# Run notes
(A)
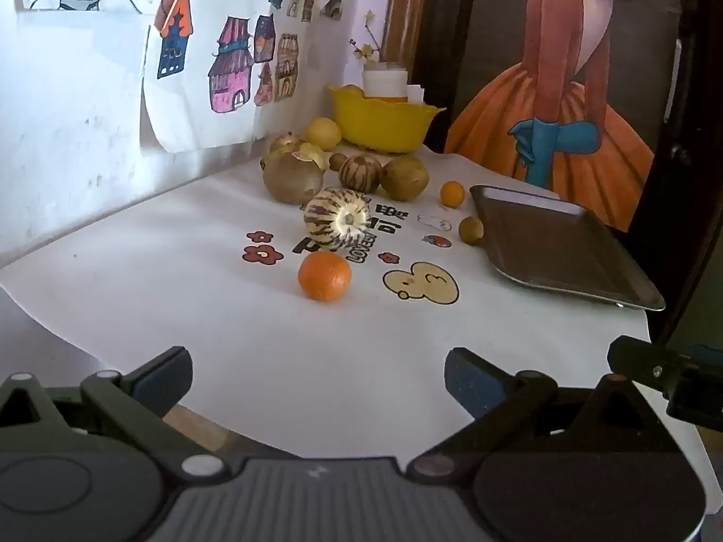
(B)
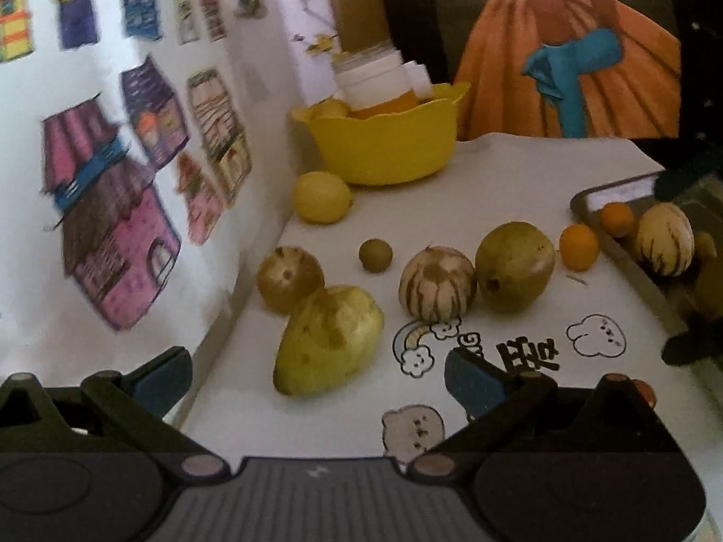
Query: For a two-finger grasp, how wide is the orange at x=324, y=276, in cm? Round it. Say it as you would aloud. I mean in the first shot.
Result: Three centimetres
